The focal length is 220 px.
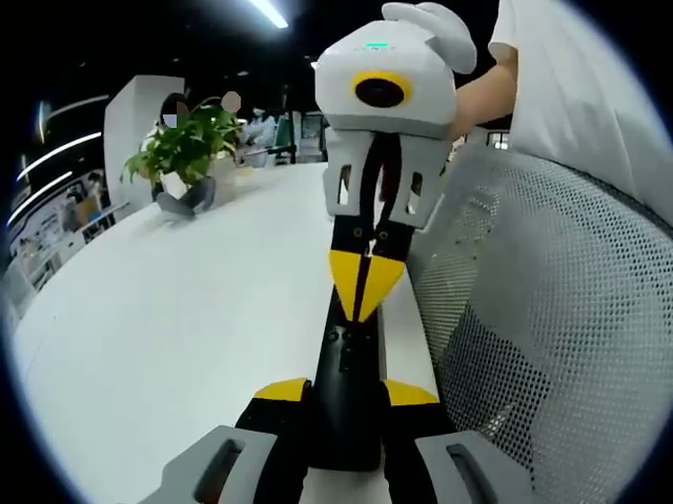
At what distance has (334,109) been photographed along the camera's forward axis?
10.0 cm

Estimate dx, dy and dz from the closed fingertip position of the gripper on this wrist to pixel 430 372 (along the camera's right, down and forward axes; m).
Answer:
(0.058, 0.018, 0.006)

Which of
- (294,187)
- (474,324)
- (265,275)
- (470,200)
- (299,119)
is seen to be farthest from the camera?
(299,119)

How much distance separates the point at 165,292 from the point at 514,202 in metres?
0.36

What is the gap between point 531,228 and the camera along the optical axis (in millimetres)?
119

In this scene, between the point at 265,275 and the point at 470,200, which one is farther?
the point at 265,275

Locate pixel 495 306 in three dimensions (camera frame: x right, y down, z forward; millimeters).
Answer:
(105, 26, 132)

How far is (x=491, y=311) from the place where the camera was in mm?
133

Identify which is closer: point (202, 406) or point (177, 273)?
point (202, 406)

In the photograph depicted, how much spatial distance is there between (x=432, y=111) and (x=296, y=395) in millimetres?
155

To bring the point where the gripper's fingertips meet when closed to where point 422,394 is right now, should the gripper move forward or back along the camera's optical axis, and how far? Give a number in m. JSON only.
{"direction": "back", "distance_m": 0.038}

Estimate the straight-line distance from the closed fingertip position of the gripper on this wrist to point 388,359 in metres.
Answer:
0.04

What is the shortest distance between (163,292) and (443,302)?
0.30 metres

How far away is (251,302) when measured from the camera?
19.1 centimetres

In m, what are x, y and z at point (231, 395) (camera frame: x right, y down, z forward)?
(-0.075, 0.081, 0.112)

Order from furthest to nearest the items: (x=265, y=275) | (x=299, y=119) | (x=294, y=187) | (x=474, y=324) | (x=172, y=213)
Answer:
(x=299, y=119), (x=294, y=187), (x=172, y=213), (x=265, y=275), (x=474, y=324)

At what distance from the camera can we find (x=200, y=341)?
0.480ft

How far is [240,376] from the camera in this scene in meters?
0.13

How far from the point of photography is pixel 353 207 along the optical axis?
0.447 feet

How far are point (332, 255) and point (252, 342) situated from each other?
9.1 cm

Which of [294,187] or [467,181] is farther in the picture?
[294,187]

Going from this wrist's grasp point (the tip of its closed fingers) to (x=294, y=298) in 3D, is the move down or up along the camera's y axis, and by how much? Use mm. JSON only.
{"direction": "up", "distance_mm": 24}

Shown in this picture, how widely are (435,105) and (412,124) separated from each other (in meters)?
0.02

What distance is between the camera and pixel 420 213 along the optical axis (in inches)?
5.05

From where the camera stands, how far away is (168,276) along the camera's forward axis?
0.731ft

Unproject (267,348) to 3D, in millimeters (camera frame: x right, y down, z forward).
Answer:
(-59, 57, 149)

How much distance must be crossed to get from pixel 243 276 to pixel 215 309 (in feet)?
0.18
